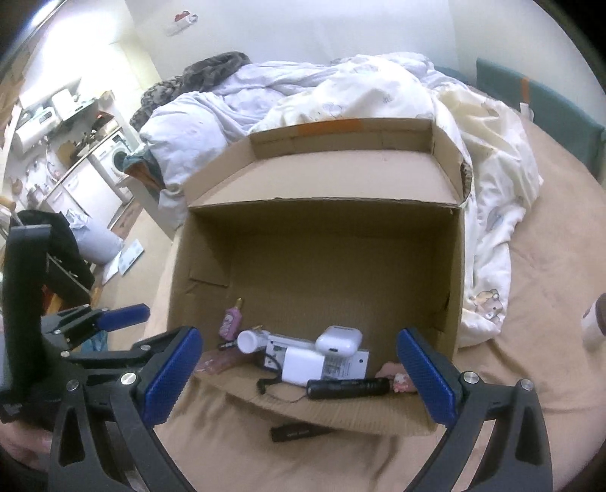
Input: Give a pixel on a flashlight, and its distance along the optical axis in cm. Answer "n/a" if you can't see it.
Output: (348, 388), 19.9 cm
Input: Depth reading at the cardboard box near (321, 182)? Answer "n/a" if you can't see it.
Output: ~21.4 cm
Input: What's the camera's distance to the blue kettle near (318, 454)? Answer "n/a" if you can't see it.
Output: n/a
